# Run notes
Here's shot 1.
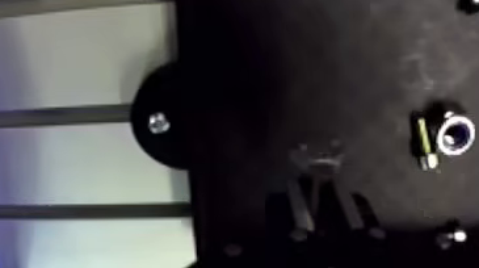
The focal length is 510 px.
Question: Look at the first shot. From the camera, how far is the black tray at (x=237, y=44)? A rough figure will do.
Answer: 19 cm

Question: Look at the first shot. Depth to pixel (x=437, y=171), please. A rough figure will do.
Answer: 22 cm

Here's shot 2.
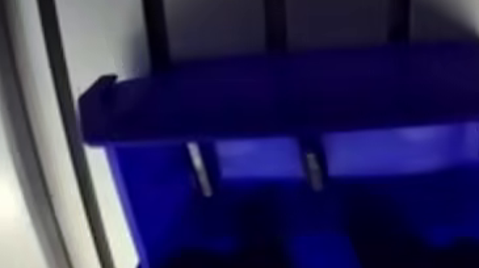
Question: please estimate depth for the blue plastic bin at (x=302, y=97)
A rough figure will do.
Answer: 16 cm

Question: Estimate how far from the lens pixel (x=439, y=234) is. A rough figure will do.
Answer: 22 cm

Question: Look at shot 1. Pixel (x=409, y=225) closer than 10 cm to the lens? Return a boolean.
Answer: false

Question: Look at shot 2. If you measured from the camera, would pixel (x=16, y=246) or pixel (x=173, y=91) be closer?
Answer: pixel (x=173, y=91)

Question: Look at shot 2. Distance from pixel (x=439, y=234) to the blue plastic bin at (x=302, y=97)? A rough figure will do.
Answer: 11 cm

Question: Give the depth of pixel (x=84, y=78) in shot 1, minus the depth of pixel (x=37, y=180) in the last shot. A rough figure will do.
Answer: -5 cm

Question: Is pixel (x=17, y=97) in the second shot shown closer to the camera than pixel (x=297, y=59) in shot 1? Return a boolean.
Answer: false

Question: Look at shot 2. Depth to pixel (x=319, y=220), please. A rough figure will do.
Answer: 23 cm

